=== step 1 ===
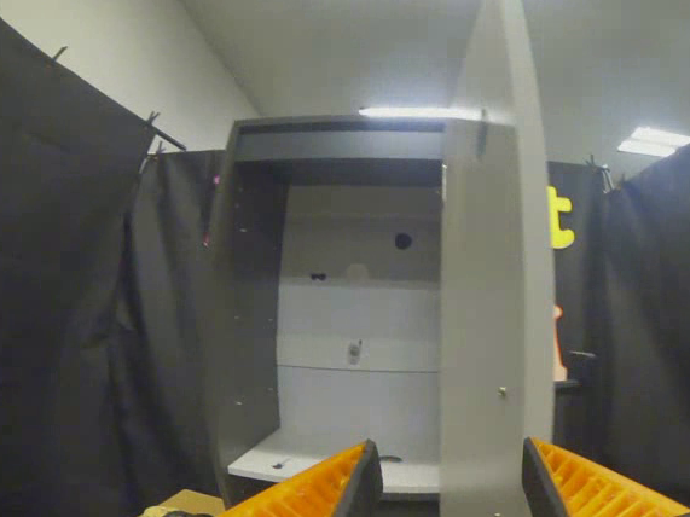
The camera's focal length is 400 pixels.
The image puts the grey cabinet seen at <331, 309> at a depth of 0.81 meters.
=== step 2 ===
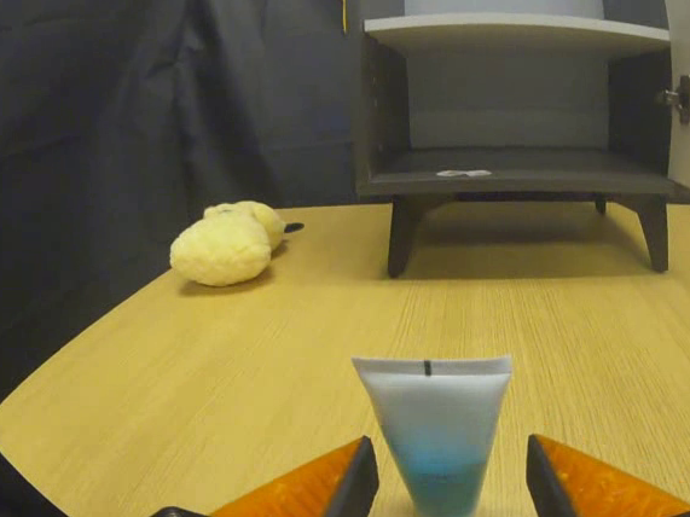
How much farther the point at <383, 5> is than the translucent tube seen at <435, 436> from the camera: 0.31 meters.
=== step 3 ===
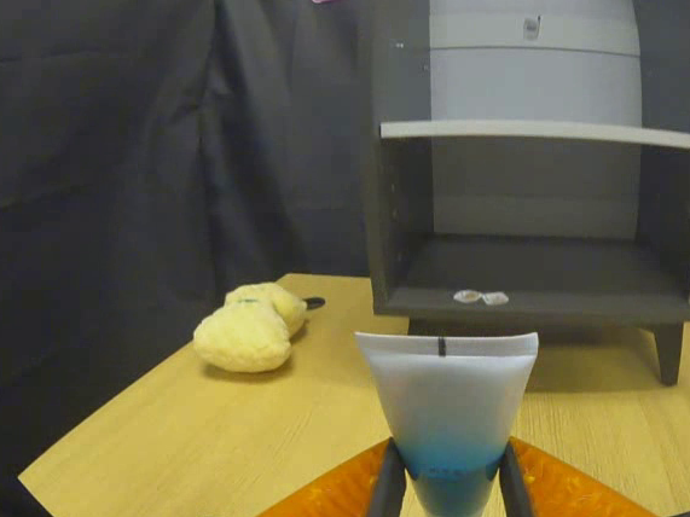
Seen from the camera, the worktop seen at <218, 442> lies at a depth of 0.37 meters.
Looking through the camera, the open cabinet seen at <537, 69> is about 0.49 meters away.
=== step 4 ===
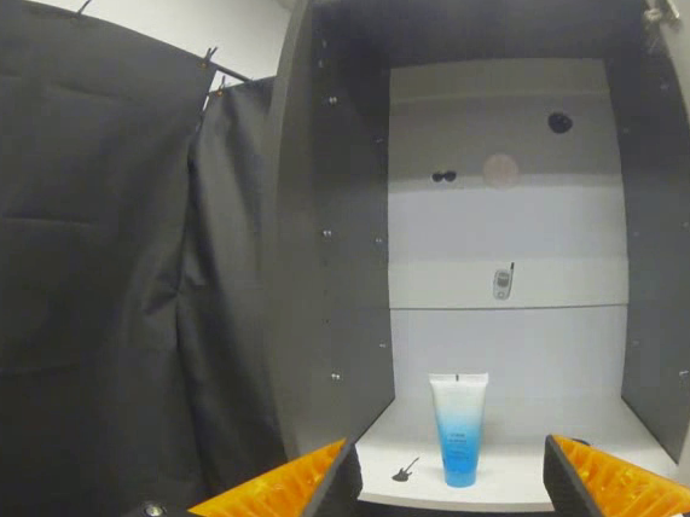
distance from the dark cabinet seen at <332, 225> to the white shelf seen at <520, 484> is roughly 0.34 meters
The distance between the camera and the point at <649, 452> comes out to 0.26 meters.
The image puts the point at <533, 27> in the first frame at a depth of 1.72 meters.
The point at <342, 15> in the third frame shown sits 0.87 meters from the camera.
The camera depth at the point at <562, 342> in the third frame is 0.44 meters.
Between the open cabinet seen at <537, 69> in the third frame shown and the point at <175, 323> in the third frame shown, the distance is 0.99 meters.
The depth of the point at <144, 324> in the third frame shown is 0.88 meters.
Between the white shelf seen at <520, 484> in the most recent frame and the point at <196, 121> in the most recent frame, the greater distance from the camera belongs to the point at <196, 121> in the most recent frame.
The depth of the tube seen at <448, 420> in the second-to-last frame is 0.10 meters.
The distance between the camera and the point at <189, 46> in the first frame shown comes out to 1.96 meters.
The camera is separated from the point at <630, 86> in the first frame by 1.99 meters.
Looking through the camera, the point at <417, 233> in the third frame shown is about 0.52 meters away.
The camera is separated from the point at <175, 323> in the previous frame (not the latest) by 0.95 meters.
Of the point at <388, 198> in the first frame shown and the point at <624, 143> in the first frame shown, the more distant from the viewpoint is the point at <624, 143> in the first frame shown.
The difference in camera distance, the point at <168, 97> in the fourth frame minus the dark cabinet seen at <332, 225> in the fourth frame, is 0.68 meters.
